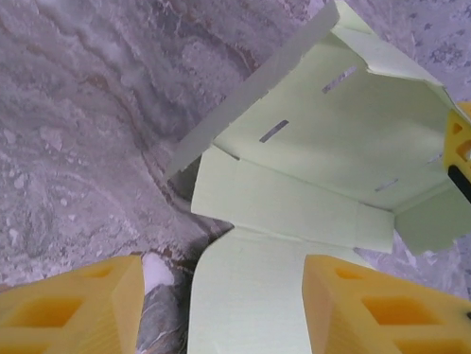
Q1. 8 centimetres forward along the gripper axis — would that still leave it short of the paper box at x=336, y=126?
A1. Yes.

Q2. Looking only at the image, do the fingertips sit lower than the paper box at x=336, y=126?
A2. Yes.

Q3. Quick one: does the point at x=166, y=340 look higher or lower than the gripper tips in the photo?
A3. Lower.

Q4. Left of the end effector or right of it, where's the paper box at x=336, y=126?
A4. Right.

